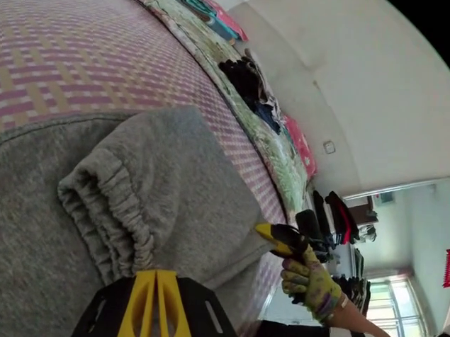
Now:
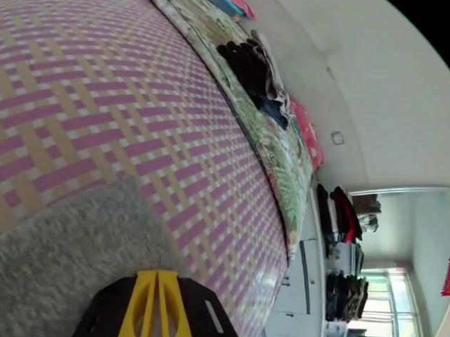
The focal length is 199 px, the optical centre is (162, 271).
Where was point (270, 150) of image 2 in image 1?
[265, 143]
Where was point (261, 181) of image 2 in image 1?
[260, 166]
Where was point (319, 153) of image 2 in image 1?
[312, 162]
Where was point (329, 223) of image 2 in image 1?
[327, 226]
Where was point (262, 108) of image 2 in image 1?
[257, 112]
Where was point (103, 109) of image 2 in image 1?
[148, 88]
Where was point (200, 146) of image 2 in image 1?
[211, 126]
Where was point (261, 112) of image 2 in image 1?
[256, 115]
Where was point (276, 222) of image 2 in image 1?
[275, 201]
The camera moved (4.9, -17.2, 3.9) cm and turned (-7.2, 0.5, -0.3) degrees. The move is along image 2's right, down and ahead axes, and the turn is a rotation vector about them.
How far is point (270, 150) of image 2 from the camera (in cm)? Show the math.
Same point in image 1: (265, 143)
Lens distortion: too large to triangulate
Estimated depth ≈ 48.0 cm
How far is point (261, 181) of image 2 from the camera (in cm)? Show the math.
Same point in image 1: (260, 166)
Lens distortion: too large to triangulate
Estimated depth ≈ 49.5 cm
